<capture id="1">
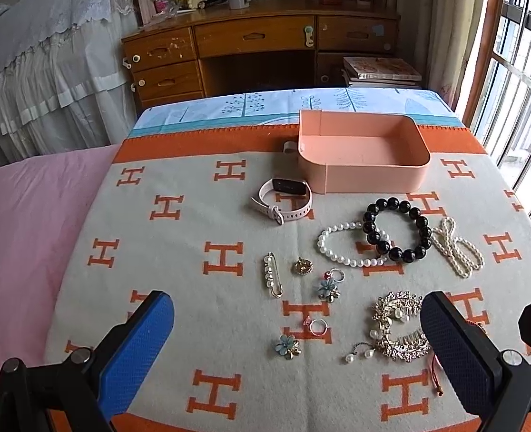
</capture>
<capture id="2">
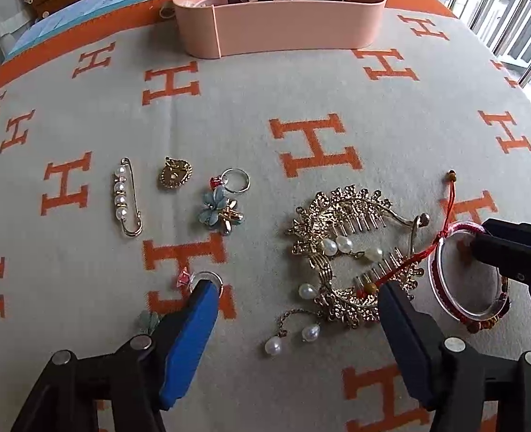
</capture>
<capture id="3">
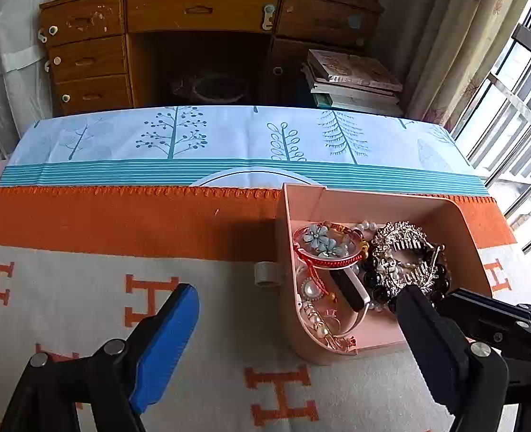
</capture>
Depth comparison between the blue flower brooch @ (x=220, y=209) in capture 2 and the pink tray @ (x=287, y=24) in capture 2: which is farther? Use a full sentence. In terms of distance to the camera, between the blue flower brooch @ (x=220, y=209) in capture 2 and the pink tray @ (x=287, y=24) in capture 2 the larger belongs to the pink tray.
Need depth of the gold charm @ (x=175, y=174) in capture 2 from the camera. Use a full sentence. The scene depth at the gold charm @ (x=175, y=174) in capture 2 is 0.165 m.
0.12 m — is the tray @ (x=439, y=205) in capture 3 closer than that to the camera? no
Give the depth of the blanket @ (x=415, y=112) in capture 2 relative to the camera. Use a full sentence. The camera sees the blanket @ (x=415, y=112) in capture 2 at a depth of 0.184 m.
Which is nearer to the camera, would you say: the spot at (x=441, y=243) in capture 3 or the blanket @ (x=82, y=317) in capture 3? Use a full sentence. Between the spot at (x=441, y=243) in capture 3 and the blanket @ (x=82, y=317) in capture 3, the lens is nearest to the blanket @ (x=82, y=317) in capture 3.
